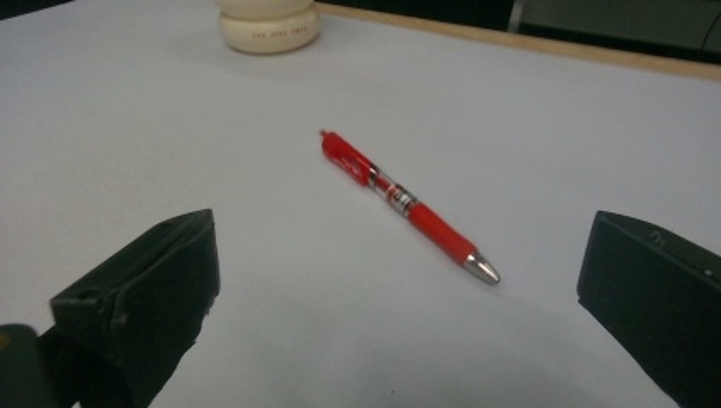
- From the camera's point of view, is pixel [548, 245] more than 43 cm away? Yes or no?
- no
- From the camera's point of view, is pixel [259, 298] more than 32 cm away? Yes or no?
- no
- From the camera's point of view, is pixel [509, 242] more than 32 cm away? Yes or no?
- no
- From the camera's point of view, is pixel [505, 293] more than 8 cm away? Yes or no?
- yes
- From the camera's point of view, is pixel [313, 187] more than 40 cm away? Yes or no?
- no
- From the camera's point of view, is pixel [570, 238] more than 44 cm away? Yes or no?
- no
